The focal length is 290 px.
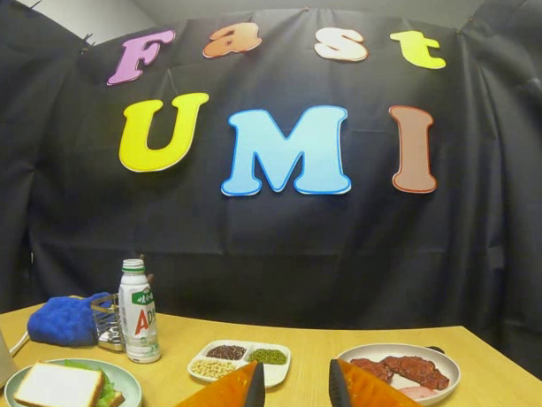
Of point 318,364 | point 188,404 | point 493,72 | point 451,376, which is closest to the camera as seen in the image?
point 188,404

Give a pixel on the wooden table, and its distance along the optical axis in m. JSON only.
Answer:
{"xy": [503, 397], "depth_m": 0.210}

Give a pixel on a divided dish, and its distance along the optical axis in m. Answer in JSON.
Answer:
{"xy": [282, 374], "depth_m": 0.362}

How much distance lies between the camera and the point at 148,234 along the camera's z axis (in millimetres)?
808

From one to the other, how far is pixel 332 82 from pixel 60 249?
1124mm

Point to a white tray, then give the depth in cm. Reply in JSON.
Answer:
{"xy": [446, 387], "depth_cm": 26.8}

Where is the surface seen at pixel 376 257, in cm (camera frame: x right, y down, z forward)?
(28.3, 16.3, 72.9)

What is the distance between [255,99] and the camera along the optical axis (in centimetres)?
84.7

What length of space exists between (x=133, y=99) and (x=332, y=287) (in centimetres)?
98.8

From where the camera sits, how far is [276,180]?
78.2cm

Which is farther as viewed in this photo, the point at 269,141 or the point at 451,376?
the point at 269,141

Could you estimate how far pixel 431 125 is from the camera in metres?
0.768

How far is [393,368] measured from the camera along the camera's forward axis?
349mm

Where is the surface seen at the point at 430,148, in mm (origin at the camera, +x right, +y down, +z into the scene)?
(462, -207, 758)

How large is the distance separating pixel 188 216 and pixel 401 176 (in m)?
0.610

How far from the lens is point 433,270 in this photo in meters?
0.704

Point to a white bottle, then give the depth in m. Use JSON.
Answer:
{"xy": [138, 311], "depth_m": 0.403}

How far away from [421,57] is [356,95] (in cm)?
36.7

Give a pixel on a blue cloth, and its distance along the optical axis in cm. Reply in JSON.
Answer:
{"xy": [63, 322], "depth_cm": 40.9}

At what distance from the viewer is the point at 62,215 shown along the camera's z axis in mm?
859

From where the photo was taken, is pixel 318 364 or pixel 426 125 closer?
pixel 318 364

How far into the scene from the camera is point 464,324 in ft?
2.126
